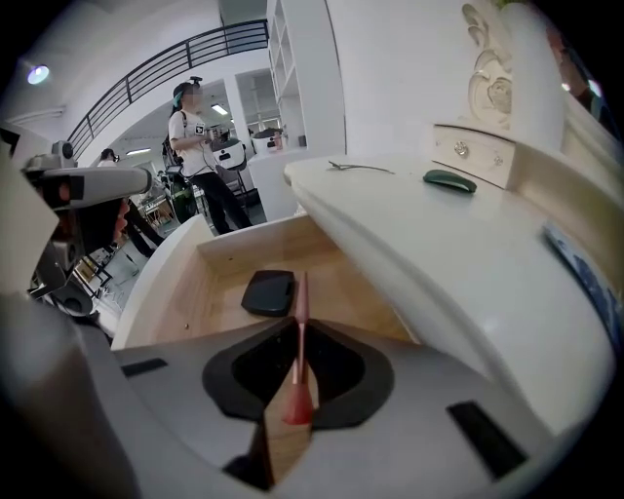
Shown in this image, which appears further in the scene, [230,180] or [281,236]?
[230,180]

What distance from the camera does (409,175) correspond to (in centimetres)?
13.9

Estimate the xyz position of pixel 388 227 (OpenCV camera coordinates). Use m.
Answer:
(0.045, -0.012, 0.073)

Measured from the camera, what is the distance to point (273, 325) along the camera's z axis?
92 millimetres

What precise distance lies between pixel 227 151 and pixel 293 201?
1548 millimetres

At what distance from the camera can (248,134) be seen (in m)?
2.129

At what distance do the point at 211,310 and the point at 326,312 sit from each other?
17.2 cm

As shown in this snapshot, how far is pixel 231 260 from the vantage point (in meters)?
0.233

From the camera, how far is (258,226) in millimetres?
215

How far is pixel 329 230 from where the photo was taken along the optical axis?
10.3cm

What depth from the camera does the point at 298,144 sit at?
4.123 feet

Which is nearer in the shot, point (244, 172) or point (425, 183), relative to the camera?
point (425, 183)

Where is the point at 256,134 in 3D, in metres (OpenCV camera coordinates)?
(-0.693, -1.650, 1.755)

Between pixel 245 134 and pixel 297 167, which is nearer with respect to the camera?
pixel 297 167

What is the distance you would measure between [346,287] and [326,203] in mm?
136

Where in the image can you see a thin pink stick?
(300, 321)

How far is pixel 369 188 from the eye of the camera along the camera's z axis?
0.389 ft

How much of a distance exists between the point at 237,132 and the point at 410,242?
3.127 meters

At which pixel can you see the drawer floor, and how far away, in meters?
(341, 284), 0.206 meters
